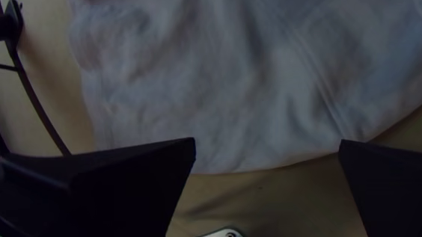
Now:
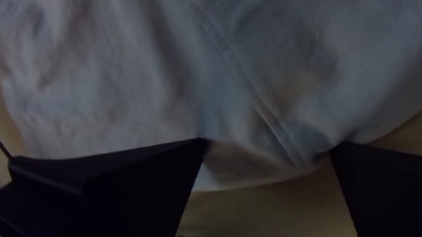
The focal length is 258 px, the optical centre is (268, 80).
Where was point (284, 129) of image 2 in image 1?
[337, 108]
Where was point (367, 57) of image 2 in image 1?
[391, 53]
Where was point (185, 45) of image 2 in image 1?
[270, 45]
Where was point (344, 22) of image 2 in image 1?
[375, 29]
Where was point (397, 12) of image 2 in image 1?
[409, 21]
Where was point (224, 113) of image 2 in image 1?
[294, 95]
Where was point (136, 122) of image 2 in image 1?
[222, 105]
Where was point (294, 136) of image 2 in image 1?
[344, 114]
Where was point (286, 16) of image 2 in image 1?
[338, 25]
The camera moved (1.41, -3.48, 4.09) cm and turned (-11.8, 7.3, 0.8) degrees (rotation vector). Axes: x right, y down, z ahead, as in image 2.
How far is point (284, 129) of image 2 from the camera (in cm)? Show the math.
Same point in image 1: (337, 108)
Lens distortion: small
Corrected for the turn = (337, 108) rotated by (11.8, -7.3, -0.8) degrees = (303, 54)
Disparity in y = 54 - 129 = -75 px
Pixels from centre = 54 - 80 = -26 px
Depth = (focal length · move down - pixels from centre · move ahead) / disparity = (258 · (-3.48) - (-26) · 4.09) / (-75) = (-897.84 - (-106.34)) / (-75) = -791.5 / (-75) = 10.6 cm
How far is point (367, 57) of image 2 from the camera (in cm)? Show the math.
Same point in image 1: (391, 53)
Lens distortion: too large to triangulate
Depth ≈ 9.1 cm
